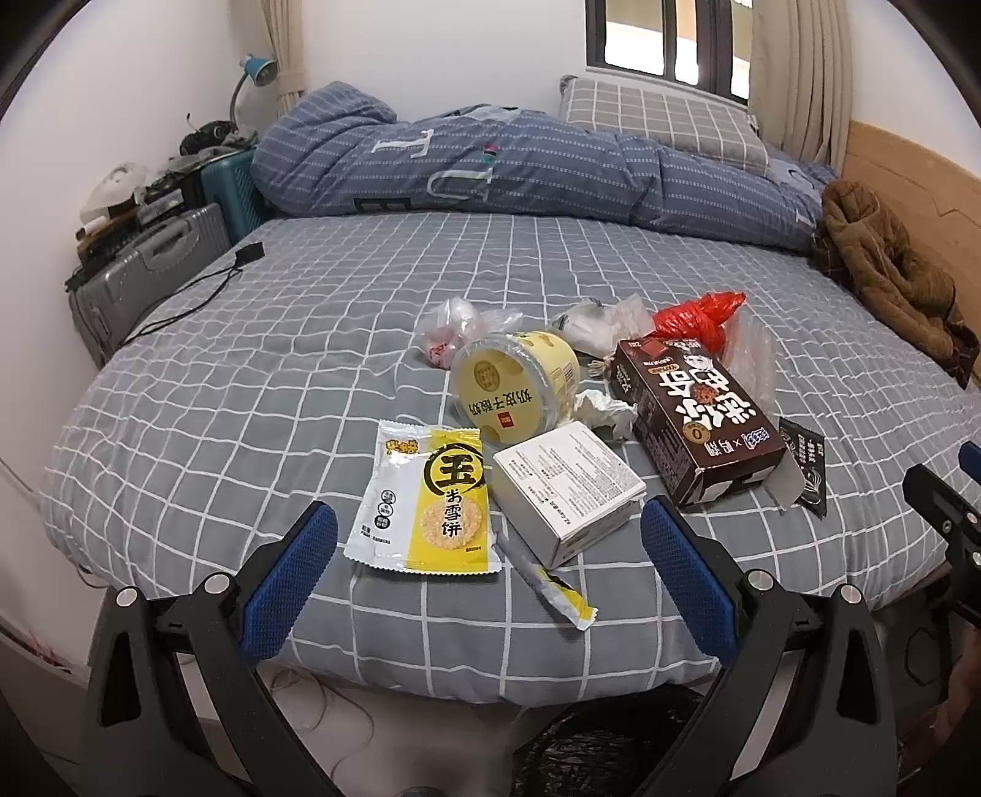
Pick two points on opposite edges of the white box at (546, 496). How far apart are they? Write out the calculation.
Actual size ≈ 7.9 cm
Endpoints: (509, 522), (613, 452)
Size in pixels = √((613 - 509)² + (522 - 452)²) = 125 px
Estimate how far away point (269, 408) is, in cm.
31.0
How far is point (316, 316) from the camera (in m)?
0.440
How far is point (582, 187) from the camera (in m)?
0.719
